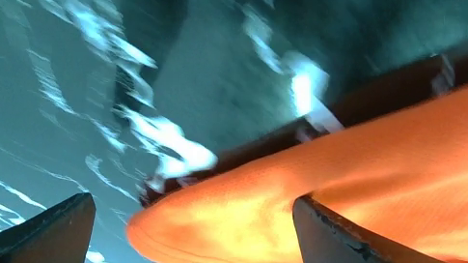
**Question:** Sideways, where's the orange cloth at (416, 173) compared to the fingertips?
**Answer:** right by 6.6 centimetres

